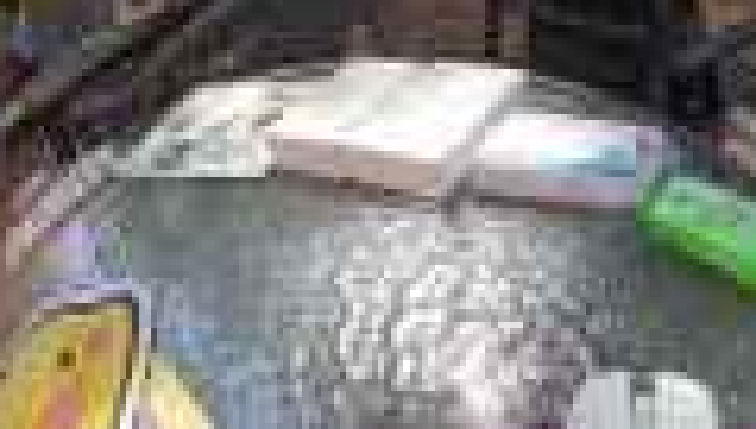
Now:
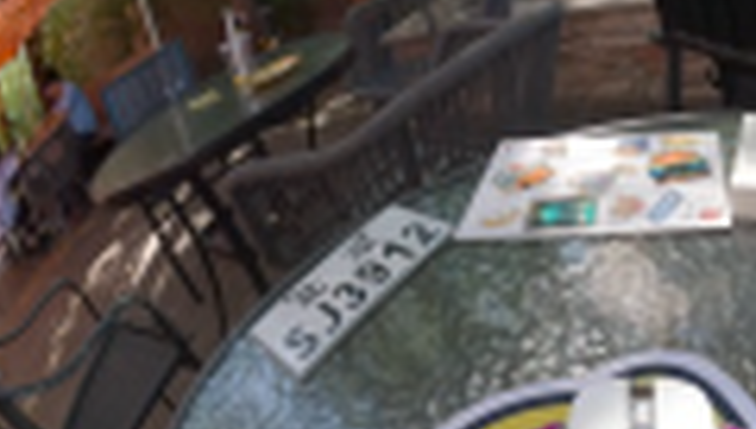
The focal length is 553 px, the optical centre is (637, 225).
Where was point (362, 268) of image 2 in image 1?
[62, 195]
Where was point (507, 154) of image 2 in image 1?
[190, 98]
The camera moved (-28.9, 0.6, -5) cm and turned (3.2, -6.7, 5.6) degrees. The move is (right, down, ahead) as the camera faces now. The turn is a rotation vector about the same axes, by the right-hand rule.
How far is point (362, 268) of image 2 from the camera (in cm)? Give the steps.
In image 1: (62, 195)
Lens distortion: too large to triangulate
Depth by eye ≈ 39.1 cm
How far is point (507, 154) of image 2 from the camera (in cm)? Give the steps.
In image 1: (190, 98)
Lens distortion: too large to triangulate
Depth by eye ≈ 51.4 cm
